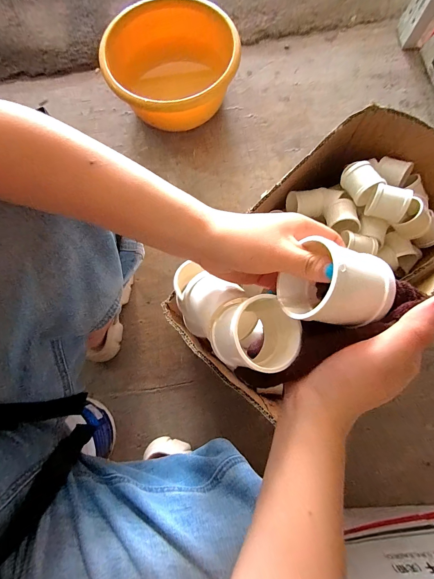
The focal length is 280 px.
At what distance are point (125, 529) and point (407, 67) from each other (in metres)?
1.31

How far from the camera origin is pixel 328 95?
2.854 feet

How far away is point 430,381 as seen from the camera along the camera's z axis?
0.68 meters

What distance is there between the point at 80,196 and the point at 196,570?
0.32 m

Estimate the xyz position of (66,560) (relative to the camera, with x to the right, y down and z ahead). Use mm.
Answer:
(-148, 267, 272)

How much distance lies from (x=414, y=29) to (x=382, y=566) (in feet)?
4.37

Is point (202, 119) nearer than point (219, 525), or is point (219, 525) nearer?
point (219, 525)

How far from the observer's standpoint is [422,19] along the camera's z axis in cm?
82.5

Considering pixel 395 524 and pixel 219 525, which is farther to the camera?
pixel 395 524

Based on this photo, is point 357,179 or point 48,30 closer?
point 357,179

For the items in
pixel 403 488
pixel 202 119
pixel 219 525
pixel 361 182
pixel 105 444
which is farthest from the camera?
pixel 202 119

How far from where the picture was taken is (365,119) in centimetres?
53.6

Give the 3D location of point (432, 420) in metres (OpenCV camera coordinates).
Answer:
(0.515, 0.314, 0.664)

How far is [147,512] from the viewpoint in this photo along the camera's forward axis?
10.98 inches

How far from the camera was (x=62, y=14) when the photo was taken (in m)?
0.90

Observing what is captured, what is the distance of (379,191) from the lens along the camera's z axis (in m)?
0.48

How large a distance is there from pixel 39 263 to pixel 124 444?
0.53m

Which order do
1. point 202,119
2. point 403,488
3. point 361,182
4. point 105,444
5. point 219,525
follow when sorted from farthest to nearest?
1. point 202,119
2. point 403,488
3. point 105,444
4. point 361,182
5. point 219,525

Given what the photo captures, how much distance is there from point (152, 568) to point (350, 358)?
249 millimetres

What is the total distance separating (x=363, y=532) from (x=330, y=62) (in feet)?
4.08

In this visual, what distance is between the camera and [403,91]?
2.835ft

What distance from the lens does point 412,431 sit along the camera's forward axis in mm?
661

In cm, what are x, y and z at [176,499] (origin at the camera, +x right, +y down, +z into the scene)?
(-4.3, 22.3, 29.4)
